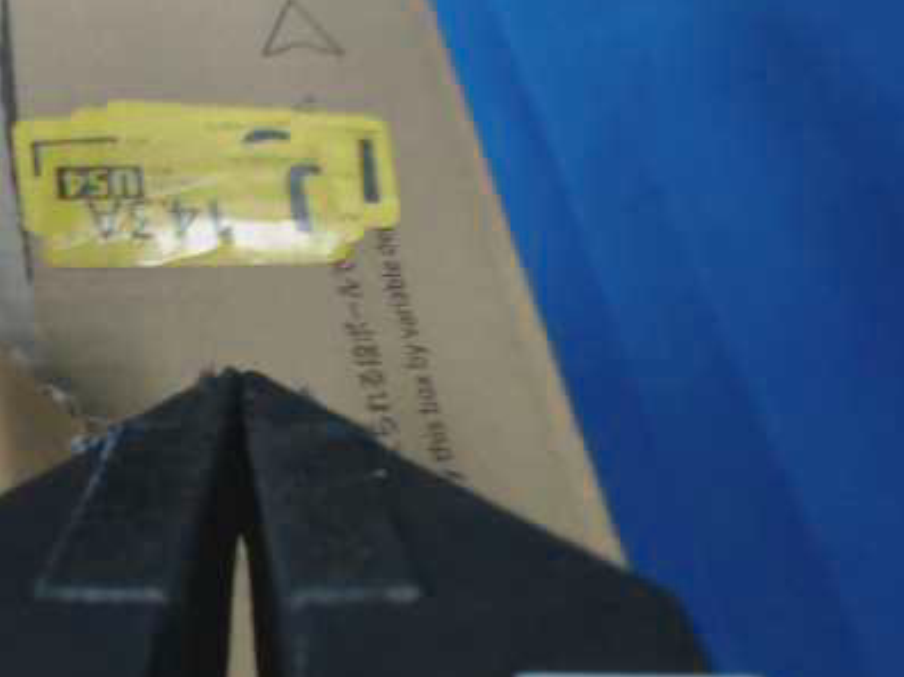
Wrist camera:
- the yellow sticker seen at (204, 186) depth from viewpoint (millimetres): 240
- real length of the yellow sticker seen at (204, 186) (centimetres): 6
